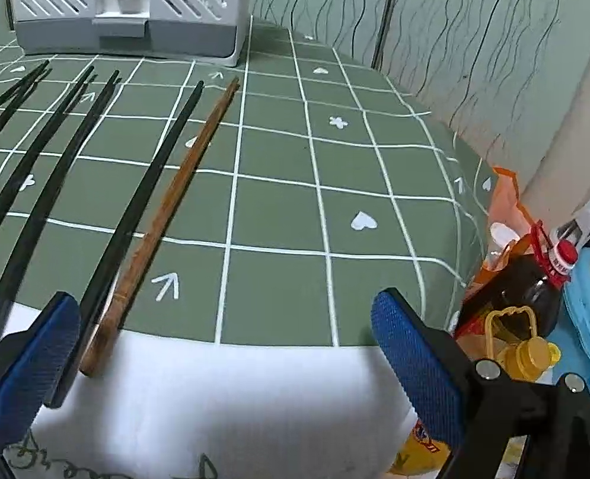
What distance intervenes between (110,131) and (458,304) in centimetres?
25.2

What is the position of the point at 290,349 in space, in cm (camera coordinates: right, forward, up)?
(-0.1, 14.3, -4.4)

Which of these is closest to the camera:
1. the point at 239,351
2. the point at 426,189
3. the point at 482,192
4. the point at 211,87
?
the point at 239,351

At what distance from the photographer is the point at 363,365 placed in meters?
0.145

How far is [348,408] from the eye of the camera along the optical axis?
13.3 cm

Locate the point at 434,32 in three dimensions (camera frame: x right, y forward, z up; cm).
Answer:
(26.1, 52.7, 34.1)

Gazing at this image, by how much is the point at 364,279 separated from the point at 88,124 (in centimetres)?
19.7

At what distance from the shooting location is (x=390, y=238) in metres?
0.196

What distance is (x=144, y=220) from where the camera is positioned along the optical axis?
168 millimetres

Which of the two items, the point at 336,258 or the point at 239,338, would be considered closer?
the point at 239,338

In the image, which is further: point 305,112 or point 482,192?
point 482,192

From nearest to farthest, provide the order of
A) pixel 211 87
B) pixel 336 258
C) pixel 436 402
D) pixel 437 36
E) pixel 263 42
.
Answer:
pixel 436 402 < pixel 336 258 < pixel 211 87 < pixel 263 42 < pixel 437 36

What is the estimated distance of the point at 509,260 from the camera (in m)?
0.490

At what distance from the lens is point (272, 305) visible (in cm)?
15.6

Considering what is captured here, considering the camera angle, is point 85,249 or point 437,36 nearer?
point 85,249

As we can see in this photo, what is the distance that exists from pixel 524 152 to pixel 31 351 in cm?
83.6

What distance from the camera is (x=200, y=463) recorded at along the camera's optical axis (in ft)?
0.343

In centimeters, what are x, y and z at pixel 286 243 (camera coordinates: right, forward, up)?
(-0.4, 17.9, -0.2)

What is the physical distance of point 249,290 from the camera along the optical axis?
159mm

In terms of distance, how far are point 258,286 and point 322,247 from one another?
0.132 feet

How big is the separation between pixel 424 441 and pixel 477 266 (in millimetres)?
240

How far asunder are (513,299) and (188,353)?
0.510 m

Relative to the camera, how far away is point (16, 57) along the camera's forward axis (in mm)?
264
